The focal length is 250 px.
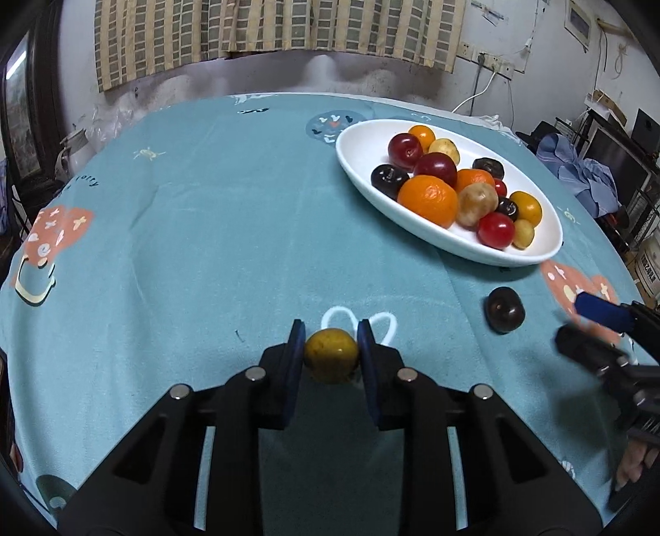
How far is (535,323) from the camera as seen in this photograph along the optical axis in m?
0.140

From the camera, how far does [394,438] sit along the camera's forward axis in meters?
0.097

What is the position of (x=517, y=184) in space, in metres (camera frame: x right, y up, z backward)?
(0.244, 0.100, -0.253)

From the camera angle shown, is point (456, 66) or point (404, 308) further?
point (456, 66)

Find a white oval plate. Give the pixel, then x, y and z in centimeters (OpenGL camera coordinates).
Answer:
[355,142], at (2.7, 12.5, -24.5)

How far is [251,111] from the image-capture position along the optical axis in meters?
0.343

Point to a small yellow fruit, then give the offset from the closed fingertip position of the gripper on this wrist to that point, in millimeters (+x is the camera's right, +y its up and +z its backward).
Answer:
[331, 360], offset (1, -7, 28)

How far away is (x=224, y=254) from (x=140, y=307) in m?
0.069

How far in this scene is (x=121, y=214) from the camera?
17.3 cm

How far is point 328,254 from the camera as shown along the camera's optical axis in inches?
6.68

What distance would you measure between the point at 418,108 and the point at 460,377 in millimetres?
556

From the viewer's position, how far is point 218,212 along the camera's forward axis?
0.613 ft

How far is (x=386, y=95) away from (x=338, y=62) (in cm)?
24.3

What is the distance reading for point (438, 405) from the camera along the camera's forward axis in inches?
2.42

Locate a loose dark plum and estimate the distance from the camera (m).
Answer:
(504, 309), 0.129 m

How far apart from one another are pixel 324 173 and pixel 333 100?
28.6 cm

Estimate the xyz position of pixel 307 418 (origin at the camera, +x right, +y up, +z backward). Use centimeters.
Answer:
(-1.0, -7.4, -10.3)

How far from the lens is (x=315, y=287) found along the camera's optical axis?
5.97 inches

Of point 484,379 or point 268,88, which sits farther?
point 268,88

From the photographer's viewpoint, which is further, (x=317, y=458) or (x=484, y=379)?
(x=484, y=379)
